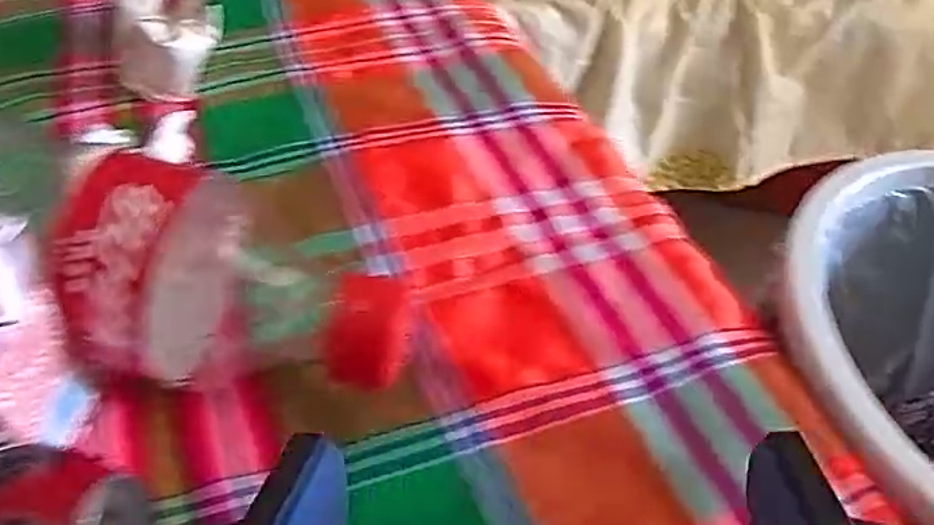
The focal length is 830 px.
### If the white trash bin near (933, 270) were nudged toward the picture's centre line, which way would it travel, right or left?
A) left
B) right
A)

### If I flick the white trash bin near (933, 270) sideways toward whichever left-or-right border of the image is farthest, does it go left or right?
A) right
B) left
B)

